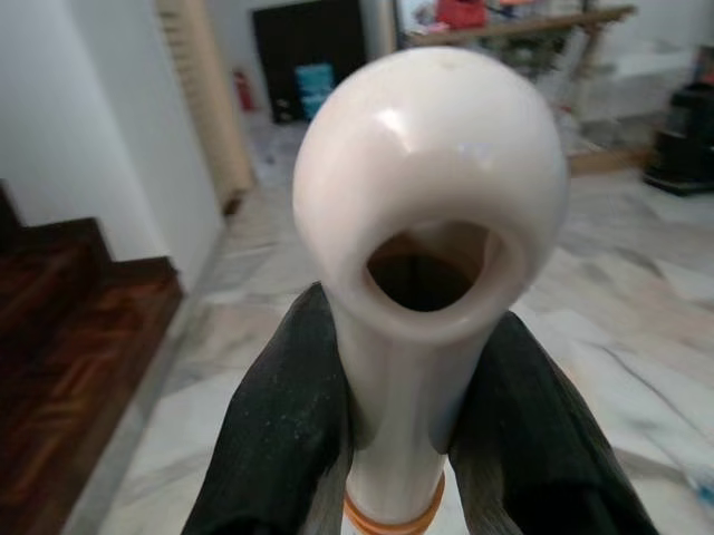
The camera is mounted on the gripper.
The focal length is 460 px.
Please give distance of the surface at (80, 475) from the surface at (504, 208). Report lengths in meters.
~1.078 m.
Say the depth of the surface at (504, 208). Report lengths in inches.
~2.7 in.
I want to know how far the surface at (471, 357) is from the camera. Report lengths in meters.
~0.062 m.
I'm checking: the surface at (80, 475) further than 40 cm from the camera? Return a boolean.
True
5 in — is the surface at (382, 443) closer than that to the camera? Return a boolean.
True
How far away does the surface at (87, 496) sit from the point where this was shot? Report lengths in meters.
~0.889 m.
